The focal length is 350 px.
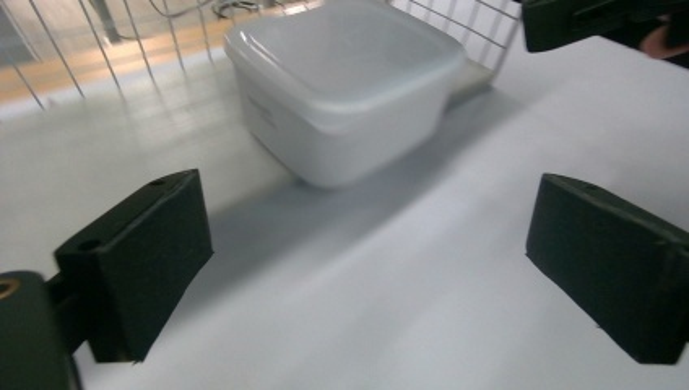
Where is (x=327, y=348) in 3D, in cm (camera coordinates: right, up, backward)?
(-0.8, -7.4, -16.9)

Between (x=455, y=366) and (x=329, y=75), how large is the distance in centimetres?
15.7

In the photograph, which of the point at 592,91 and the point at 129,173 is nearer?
the point at 129,173

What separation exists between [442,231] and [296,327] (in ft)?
0.352

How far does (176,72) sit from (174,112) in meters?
0.060

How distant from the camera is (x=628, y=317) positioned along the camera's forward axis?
0.223 feet

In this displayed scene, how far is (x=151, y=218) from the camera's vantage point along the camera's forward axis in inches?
2.79

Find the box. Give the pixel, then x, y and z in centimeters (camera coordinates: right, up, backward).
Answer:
(345, 90), at (0.0, 5.2, -17.3)

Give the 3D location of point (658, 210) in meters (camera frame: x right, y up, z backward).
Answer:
(0.227, -0.011, -0.253)

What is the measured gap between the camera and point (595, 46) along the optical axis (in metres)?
0.437

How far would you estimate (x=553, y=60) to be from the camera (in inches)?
15.64

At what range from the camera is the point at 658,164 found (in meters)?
0.288

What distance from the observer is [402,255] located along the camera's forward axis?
0.684ft

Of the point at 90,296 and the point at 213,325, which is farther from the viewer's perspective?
the point at 213,325

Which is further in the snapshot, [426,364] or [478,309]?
[478,309]

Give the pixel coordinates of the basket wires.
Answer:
(111, 72)

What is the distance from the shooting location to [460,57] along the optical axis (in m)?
0.207

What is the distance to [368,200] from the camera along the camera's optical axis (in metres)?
0.234

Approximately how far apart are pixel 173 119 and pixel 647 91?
0.462 metres
